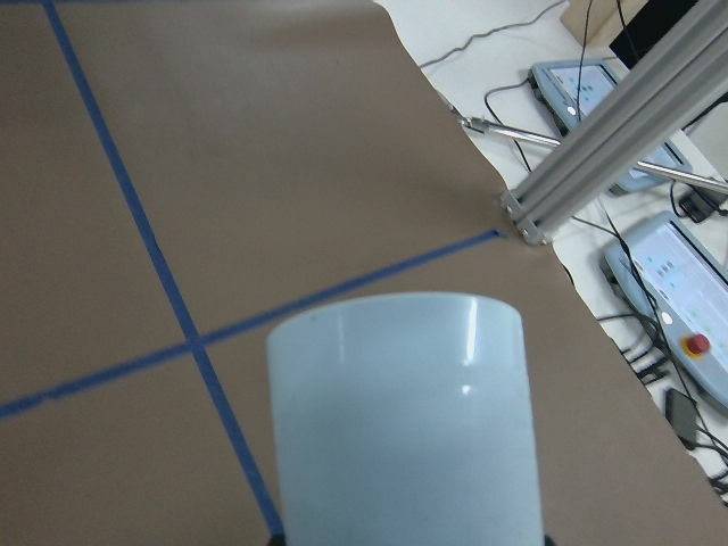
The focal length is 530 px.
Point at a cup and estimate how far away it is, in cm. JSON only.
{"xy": [405, 420], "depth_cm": 15.3}
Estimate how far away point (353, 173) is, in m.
0.555
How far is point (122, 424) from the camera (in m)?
0.362
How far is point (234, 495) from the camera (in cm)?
36.6
